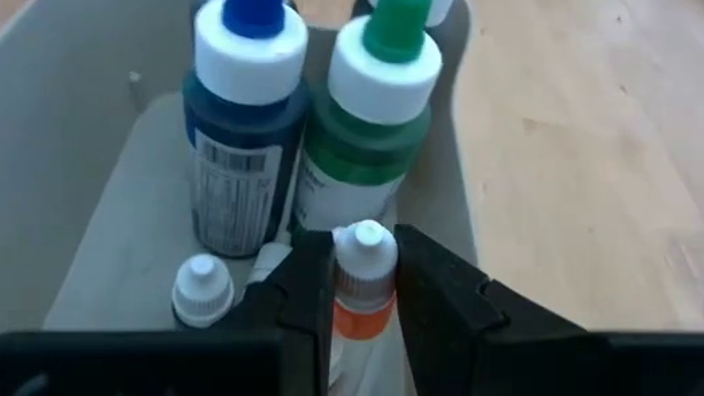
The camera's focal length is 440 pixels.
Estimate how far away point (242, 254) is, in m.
0.165
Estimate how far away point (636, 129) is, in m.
0.267
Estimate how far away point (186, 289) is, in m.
0.118
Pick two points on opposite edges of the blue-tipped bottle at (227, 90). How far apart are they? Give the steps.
Actual size ≈ 3.3 cm
Edge pixels: (183, 91), (306, 89)
Size in the image = √((306 − 183)² + (91 − 89)²) = 123 px
